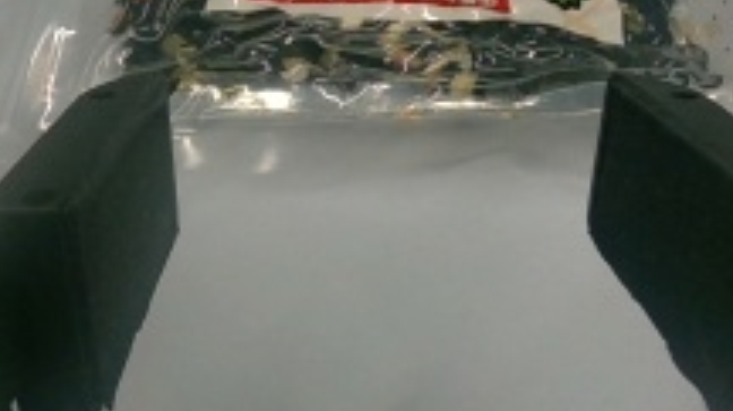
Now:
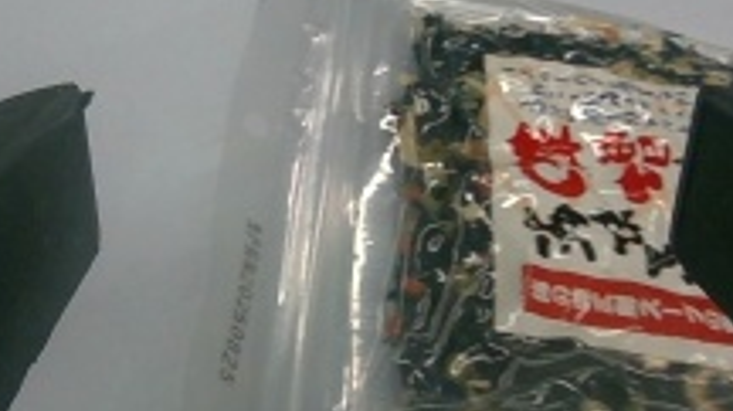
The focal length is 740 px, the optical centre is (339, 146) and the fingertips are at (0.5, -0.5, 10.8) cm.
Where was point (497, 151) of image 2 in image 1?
out of view
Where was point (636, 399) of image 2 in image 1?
[330, 48]
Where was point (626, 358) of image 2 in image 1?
[323, 20]
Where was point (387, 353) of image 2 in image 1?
[109, 39]
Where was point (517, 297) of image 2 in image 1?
out of view
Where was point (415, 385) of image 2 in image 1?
[131, 57]
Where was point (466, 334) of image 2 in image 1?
[179, 17]
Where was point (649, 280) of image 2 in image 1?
out of view
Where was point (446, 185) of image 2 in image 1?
out of view
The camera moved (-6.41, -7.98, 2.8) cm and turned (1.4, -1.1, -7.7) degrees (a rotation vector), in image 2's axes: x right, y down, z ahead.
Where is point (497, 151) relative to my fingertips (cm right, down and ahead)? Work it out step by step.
In image 1: out of view, so can't triangulate
Depth by eye ≈ 20.8 cm
Right of the camera = (x - centre x) * depth / focal length = (497 - 339) * 20.8 / 740 = 4.4 cm
Down from the camera = (y - centre y) * depth / focal length = (151 - 146) * 20.8 / 740 = 0.1 cm
From the fingertips = (right, down, depth) - fingertips = (4.4, 0.1, 20.8) - (0.5, -0.5, 10.8) = (3.9, 0.6, 10.0) cm
Would the fingertips close on that exact spot? no
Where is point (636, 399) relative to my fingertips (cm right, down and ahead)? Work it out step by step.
In image 1: (330, 48)
Lens distortion: small
Without the rotation = (330, 48) rotated by (-1.4, 1.1, 7.7) degrees = (356, 67)
Disparity in y = 67 - 399 = -332 px
Pixels from centre = 67 - 146 = -79 px
Depth = (focal length * move down - pixels from centre * move ahead) / disparity = (740 * (-7.98) - (-79) * 2.8) / (-332) = (-5905.2 - (-221.2)) / (-332) = -5684 / (-332) = 17.1 cm
Right of the camera = (x - centre x) * depth / focal length = (636 - 339) * 17.1 / 740 = 6.9 cm
Down from the camera = (y - centre y) * depth / focal length = (399 - 146) * 17.1 / 740 = 5.8 cm
From the fingertips = (right, down, depth) - fingertips = (6.9, 5.8, 17.1) - (0.5, -0.5, 10.8) = (6.4, 6.3, 6.3) cm
Would the fingertips close on that exact spot? no
